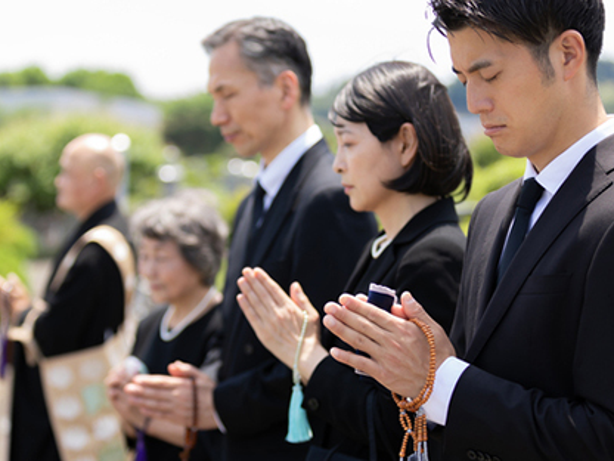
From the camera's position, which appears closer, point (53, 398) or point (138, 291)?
point (53, 398)

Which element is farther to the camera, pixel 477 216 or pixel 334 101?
pixel 334 101

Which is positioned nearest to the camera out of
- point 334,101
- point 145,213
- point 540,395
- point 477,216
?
point 540,395

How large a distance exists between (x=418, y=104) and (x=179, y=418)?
162 cm

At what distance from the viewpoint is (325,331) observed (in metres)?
2.39

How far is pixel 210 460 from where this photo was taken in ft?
11.1

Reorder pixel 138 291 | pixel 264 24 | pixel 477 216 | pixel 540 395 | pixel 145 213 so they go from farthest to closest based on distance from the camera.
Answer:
pixel 138 291
pixel 145 213
pixel 264 24
pixel 477 216
pixel 540 395

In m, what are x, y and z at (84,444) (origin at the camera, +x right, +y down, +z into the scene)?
(-1.27, 1.22, 4.36)

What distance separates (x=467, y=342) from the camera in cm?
180

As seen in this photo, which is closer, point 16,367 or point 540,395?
point 540,395

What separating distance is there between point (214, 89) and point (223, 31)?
0.82ft

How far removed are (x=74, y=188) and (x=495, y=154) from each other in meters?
19.7

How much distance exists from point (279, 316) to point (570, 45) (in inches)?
43.9

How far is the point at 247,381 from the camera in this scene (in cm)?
278

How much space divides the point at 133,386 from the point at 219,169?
113 feet

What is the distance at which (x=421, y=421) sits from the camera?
1736mm

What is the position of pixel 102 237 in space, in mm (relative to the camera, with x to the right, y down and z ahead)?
(-1239, 40, 4603)

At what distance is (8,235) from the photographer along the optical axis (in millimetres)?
15076

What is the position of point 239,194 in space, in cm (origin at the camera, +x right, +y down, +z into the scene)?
(-153, -83, 1743)

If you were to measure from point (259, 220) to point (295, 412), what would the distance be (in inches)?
40.4

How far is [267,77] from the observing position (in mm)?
3126

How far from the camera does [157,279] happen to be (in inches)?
150

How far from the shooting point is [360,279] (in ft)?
7.88
